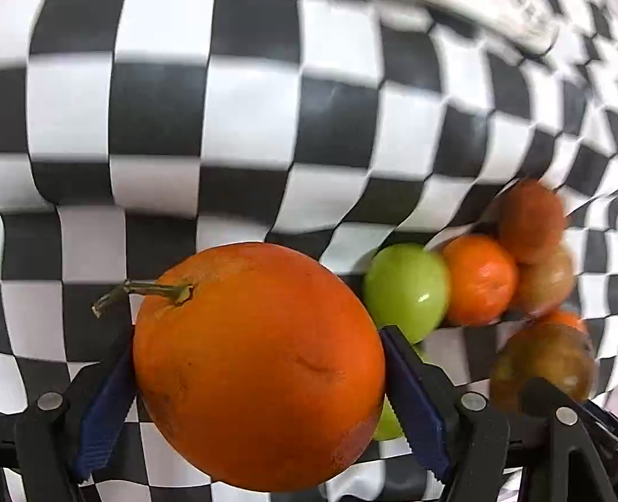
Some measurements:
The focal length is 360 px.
Input: Estimate depth: the point at [273, 377]. Use millimetres.
Output: Somewhere near 81mm.
Input: Need depth of the point at [351, 377] from the camera. Use millimetres.
Output: Estimated at 91mm.
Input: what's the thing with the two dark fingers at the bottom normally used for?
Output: It's used to grab and hold objects.
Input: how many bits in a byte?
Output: 8 bits
Input: which of the large orange at [260, 380] and the point at [105, 333] does the camera see from farther away
Output: I'd go with the point at [105, 333].
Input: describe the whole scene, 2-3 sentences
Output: A big orange fruit with a short stem sits between two black gripper fingers with blue pads. To the right are smaller round fruits in green, orange and reddish-brown. Everything is over a wrinkled black-and-white checkered cloth, with part of a white object at the top edge.
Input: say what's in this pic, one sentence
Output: A gripper's fingers are around a large orange fruit with a stem, above a black-and-white checkered cloth with other round fruit on the right.
